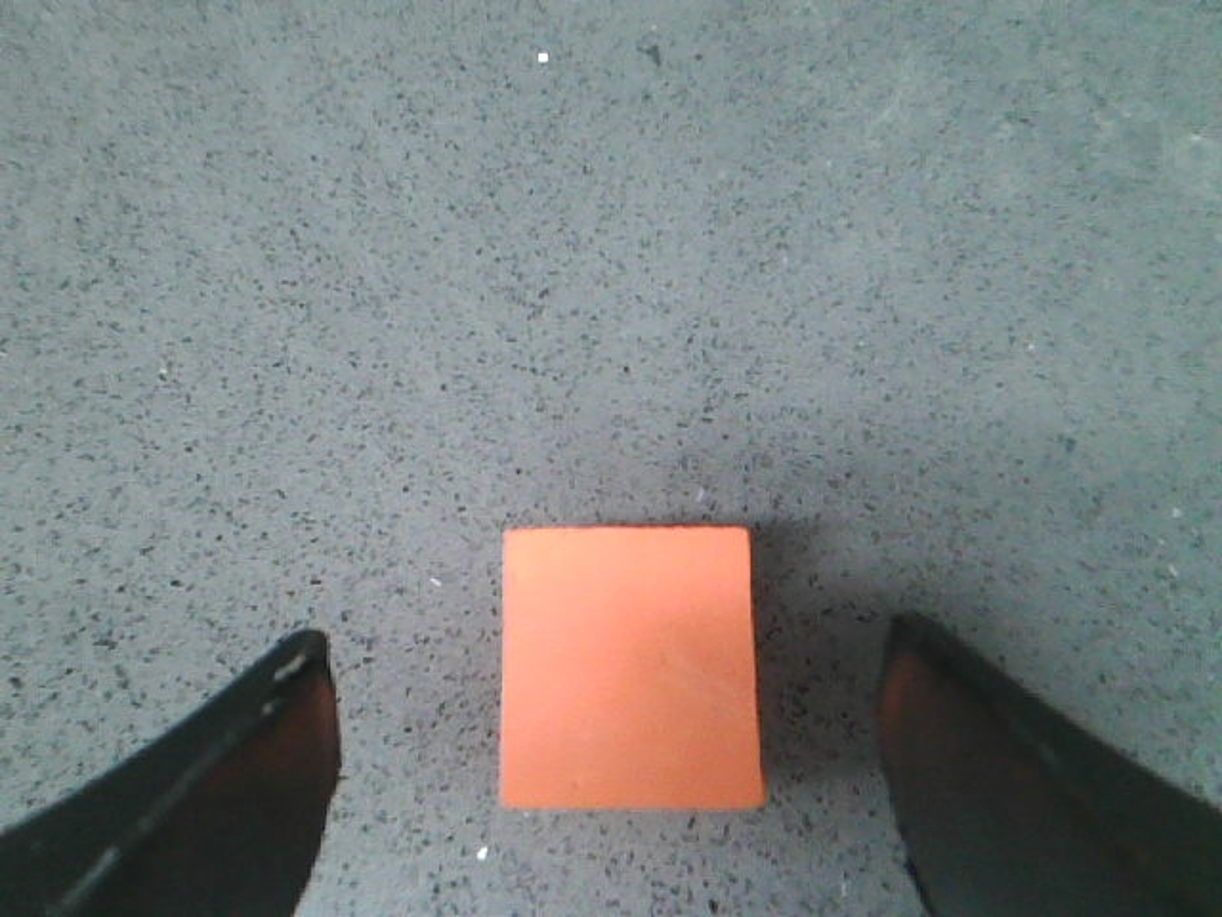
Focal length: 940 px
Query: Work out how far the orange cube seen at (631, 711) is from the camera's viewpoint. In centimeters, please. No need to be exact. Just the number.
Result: 21
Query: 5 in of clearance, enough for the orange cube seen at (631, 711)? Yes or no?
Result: Yes.
